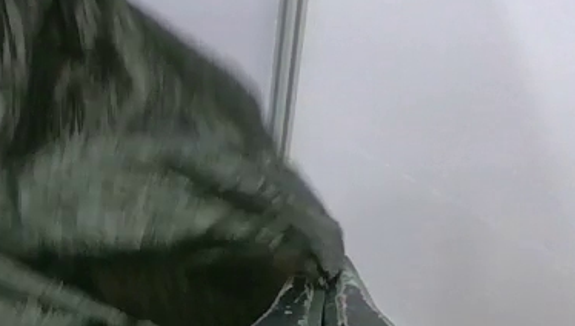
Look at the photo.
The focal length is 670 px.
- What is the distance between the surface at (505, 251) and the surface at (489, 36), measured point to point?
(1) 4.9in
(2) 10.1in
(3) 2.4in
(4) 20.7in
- (2)
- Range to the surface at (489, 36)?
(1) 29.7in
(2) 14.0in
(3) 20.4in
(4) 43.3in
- (1)
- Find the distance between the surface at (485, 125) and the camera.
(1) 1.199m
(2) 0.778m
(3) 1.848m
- (2)
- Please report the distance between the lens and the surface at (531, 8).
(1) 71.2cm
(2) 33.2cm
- (1)
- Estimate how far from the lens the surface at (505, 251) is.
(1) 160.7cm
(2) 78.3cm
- (2)
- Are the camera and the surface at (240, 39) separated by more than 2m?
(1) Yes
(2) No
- (2)
